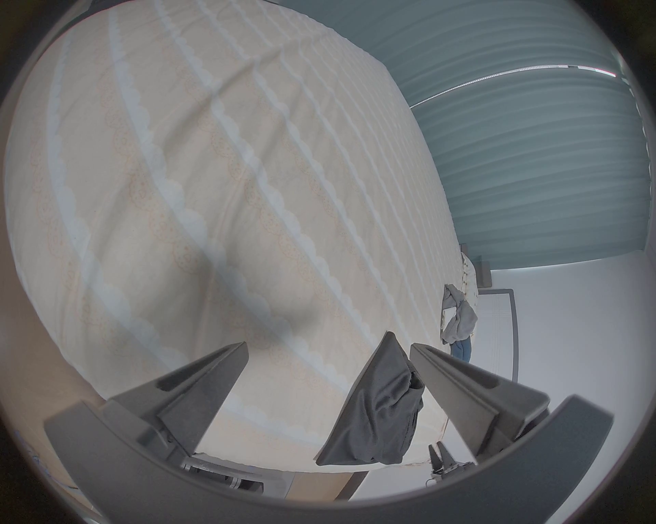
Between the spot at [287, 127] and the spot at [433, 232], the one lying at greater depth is the spot at [433, 232].
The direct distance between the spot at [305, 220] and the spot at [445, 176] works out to 1541 mm.
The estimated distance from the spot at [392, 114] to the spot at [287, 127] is 528 mm.
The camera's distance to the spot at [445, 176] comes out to 1177 mm.
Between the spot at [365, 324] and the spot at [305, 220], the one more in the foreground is the spot at [305, 220].
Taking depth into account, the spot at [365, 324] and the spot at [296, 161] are 224 mm apart.
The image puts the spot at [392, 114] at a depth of 470 mm.
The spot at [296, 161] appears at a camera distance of 177 mm.
